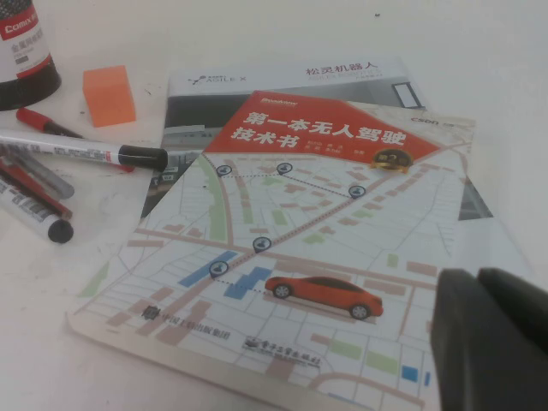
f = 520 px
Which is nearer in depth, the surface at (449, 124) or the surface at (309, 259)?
The surface at (309, 259).
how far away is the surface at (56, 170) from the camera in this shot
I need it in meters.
0.399 m.
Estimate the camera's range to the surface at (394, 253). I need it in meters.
0.284 m.
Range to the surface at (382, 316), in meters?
0.252 m.
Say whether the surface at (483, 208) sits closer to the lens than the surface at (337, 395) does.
Nope.
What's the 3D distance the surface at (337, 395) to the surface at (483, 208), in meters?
0.177 m.
